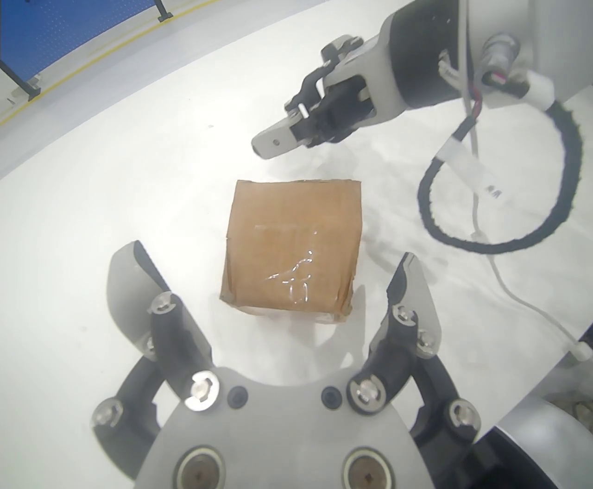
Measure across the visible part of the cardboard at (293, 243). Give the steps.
Real span ≈ 7.1 cm
Opposite edges: (227, 235), (357, 252)
Span in the image = √((357 - 227)² + (252 - 235)²) = 131 px
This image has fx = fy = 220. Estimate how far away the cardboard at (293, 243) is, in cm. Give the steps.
Distance from the camera = focal length × real span / span in the image = 220 × 7.1 / 131 = 11.9 cm
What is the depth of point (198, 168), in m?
0.273
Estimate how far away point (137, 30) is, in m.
1.995
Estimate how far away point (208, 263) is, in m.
0.222
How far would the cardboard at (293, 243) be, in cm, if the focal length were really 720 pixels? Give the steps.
Distance from the camera = focal length × real span / span in the image = 720 × 7.1 / 131 = 39.0 cm
